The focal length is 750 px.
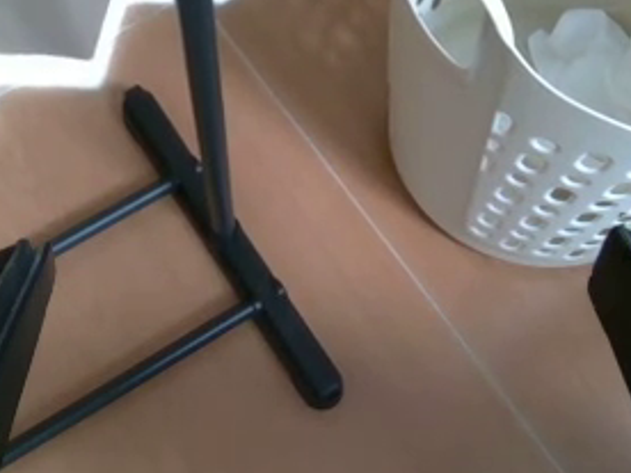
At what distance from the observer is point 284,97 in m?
0.885

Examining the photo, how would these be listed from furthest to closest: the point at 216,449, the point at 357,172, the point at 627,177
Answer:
the point at 357,172 → the point at 216,449 → the point at 627,177

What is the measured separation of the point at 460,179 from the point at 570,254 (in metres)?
0.146

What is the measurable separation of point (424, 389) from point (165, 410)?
10.20 inches

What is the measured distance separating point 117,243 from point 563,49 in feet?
1.758

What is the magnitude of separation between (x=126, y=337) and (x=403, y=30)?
15.80 inches

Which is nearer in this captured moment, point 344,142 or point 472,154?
point 472,154

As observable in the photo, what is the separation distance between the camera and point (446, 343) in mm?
778

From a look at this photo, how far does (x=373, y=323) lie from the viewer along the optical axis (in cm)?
78.2

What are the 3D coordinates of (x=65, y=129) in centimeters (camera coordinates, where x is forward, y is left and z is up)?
(84.9, 28.6, 12.3)

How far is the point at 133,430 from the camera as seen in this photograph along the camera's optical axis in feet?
2.371

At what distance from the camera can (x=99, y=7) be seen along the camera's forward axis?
2.677ft

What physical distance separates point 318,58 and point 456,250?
28.3cm

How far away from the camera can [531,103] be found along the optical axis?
0.514m

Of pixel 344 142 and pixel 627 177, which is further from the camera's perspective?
pixel 344 142

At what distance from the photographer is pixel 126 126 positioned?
2.806 feet

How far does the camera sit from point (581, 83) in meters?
0.859

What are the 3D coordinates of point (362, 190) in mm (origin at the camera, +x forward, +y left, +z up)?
(842, -49, 50)

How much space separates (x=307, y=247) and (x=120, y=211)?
0.203m

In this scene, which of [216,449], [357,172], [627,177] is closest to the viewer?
[627,177]

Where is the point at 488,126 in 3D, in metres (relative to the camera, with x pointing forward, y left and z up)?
(0.571, -0.125, 0.080)

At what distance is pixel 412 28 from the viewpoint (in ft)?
1.904

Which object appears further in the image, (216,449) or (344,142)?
(344,142)
